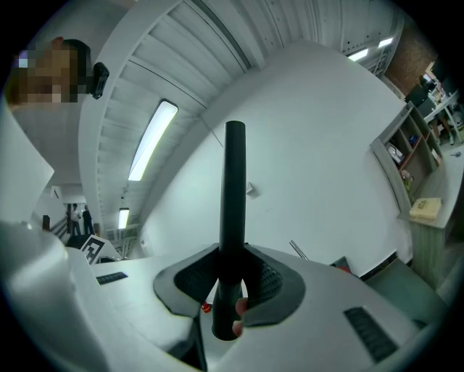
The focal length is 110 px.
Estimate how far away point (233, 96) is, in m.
1.13
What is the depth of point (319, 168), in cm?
72.4
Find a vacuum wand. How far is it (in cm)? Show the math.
Position in the image: (228, 251)
Opposite edges: (220, 230), (244, 231)
Apparent span = √((244 - 220)² + (231 - 230)²) = 24 px
Physical span ≈ 2.0 cm
Distance = focal length · physical span / apparent span = 110 · 2.0 / 24 = 9.2 cm
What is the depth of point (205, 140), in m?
1.32
